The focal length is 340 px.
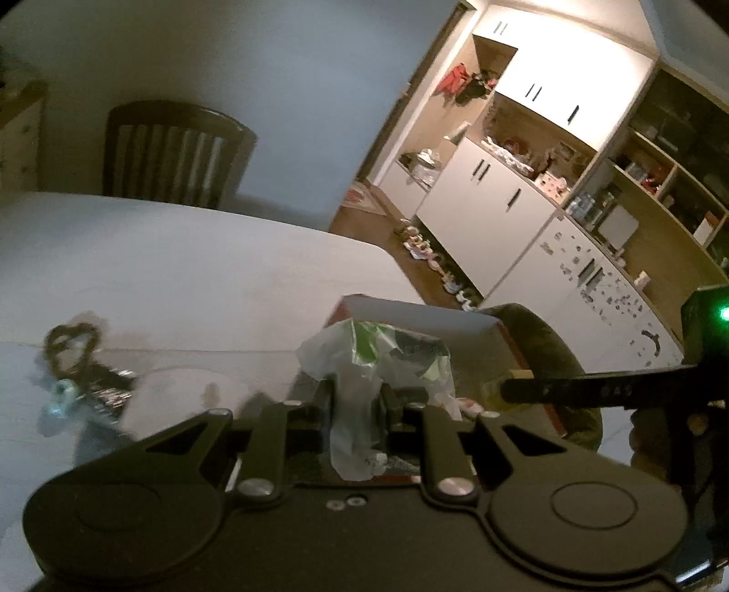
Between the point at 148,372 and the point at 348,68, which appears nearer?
the point at 148,372

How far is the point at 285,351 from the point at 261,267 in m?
0.155

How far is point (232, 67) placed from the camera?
29.08 inches

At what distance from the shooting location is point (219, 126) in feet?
2.734

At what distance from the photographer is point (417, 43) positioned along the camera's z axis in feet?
2.846

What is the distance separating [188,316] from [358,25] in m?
1.004

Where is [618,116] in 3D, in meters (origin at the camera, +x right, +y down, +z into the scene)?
(1.527, -1.157, 1.309)

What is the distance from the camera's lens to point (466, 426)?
0.302 ft

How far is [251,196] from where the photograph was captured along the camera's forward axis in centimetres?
110.9

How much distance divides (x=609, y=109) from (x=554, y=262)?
1081 millimetres

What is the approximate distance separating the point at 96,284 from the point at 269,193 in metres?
0.900

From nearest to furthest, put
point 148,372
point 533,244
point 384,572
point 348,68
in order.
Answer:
point 384,572 → point 148,372 → point 348,68 → point 533,244

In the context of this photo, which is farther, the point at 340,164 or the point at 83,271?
the point at 340,164

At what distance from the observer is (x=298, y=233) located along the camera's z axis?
594 mm

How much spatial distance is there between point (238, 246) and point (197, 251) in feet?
0.228

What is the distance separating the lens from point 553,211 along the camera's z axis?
1653 mm

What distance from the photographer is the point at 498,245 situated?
1932 mm

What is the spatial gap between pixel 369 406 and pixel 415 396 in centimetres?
2.0

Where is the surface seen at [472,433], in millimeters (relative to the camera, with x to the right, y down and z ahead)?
(32, 35, 89)

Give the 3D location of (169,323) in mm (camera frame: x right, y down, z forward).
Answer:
(-218, 14, 343)

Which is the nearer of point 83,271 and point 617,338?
point 83,271

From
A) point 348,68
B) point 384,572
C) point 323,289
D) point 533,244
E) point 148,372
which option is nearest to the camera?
point 384,572

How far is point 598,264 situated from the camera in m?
1.462
